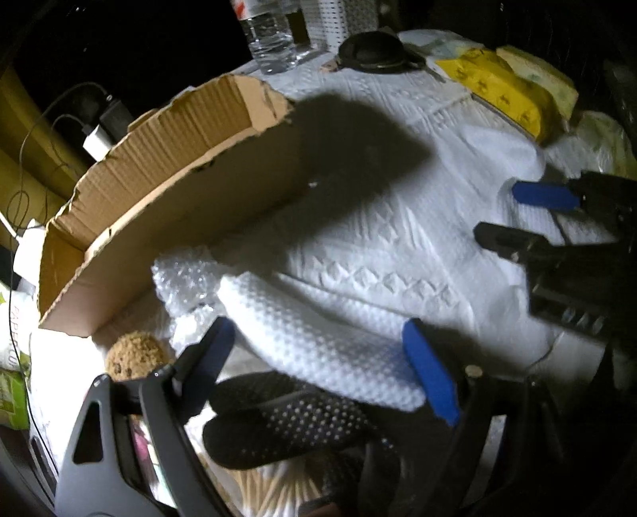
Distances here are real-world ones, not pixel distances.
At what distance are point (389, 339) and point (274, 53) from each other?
371mm

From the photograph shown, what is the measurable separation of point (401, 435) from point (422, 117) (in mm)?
256

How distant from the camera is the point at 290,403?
0.082m

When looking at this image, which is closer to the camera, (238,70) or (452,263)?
(452,263)

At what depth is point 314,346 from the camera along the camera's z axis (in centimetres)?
9.4

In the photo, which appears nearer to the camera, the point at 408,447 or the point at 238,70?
the point at 408,447

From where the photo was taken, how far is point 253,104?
0.574ft

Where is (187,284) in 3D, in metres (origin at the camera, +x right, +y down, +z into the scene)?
(-0.071, 0.015, 0.119)

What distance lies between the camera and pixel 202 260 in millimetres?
122

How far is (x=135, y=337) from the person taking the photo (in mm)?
118

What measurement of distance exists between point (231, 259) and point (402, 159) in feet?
0.490

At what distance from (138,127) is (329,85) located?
21.6 centimetres

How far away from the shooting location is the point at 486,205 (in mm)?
145

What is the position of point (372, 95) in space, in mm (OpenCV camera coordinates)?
(61, -176, 218)

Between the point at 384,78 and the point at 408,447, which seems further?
the point at 384,78

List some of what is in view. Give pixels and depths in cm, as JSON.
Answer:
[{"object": "white waffle-textured soft sheet", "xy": [319, 342], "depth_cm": 9.5}, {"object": "open torn cardboard box", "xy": [159, 167], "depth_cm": 19.5}]

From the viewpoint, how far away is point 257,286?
0.114 metres

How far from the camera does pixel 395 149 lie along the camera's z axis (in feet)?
0.586
